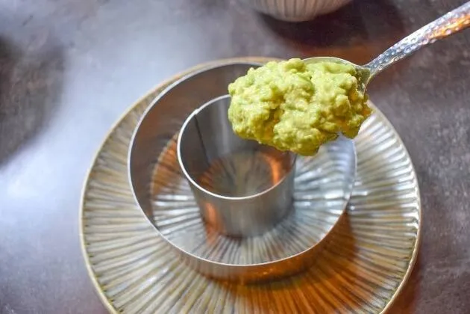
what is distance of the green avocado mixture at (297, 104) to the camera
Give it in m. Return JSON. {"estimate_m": 0.416}
